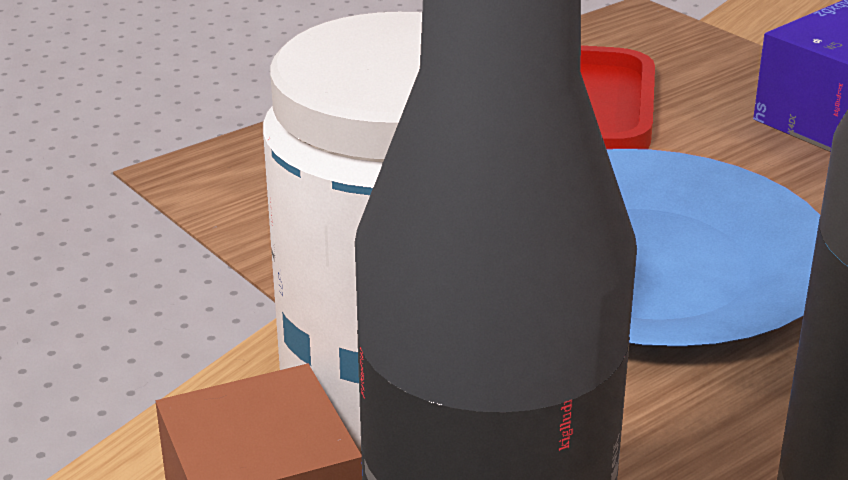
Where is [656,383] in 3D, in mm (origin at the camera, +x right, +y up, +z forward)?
(79, -49, 484)

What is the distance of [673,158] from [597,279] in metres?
0.32

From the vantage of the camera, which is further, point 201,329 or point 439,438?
point 201,329

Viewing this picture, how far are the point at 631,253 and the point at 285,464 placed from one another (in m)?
0.13

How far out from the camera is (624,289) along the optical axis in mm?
292

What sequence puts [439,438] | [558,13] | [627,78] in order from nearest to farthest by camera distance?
[558,13]
[439,438]
[627,78]

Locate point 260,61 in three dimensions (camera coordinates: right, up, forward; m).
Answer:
(-0.267, 0.292, 2.324)

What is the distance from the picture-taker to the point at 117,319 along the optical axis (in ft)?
5.56

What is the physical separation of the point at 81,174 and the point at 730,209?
155.7 cm

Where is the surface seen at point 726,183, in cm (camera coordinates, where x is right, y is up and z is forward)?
(12.3, 2.3, 57.7)

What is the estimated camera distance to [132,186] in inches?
23.72

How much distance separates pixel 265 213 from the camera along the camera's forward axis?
58.3 cm

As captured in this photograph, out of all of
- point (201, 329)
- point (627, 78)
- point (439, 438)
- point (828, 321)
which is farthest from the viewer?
point (201, 329)

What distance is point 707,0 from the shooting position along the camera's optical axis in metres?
2.54

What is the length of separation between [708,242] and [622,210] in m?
0.27

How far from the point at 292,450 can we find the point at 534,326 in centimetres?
12.8

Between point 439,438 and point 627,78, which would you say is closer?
point 439,438

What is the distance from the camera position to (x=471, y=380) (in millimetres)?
286

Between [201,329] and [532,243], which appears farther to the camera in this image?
[201,329]

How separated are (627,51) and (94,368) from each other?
1058 millimetres

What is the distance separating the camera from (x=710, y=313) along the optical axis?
51.0cm

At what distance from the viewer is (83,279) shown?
69.64 inches

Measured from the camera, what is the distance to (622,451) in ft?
1.49
